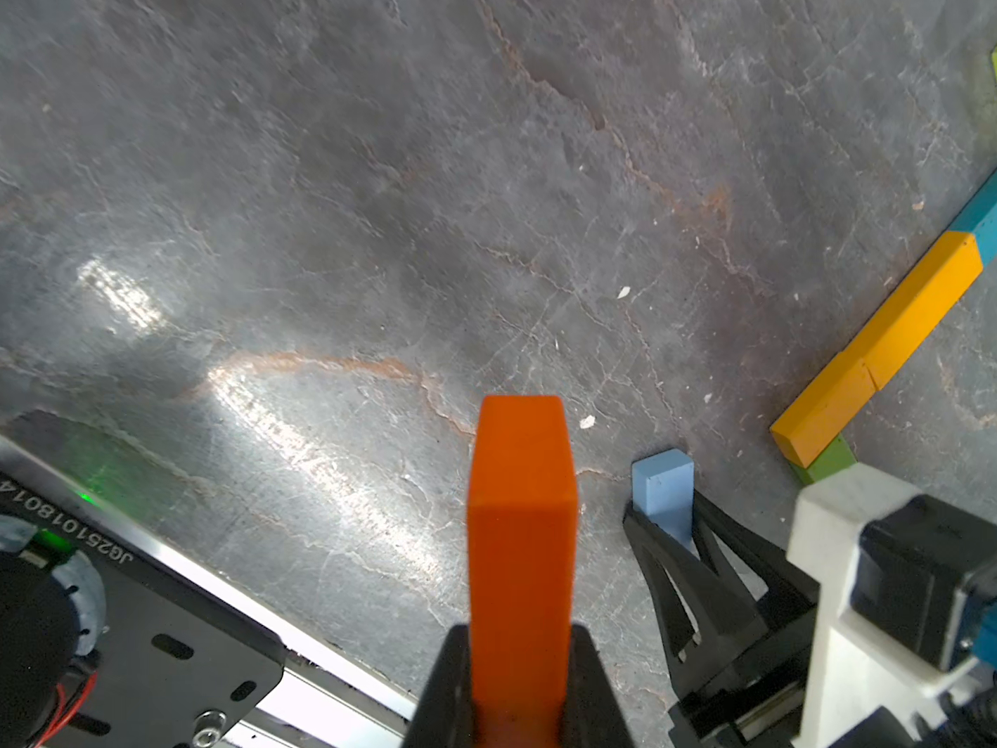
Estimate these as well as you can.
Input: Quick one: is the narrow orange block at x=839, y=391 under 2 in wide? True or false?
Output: True
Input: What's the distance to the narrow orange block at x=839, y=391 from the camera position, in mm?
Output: ~264 mm
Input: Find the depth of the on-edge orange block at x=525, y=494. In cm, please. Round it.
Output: ~6 cm
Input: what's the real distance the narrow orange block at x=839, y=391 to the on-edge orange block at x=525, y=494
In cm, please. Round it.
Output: ~27 cm
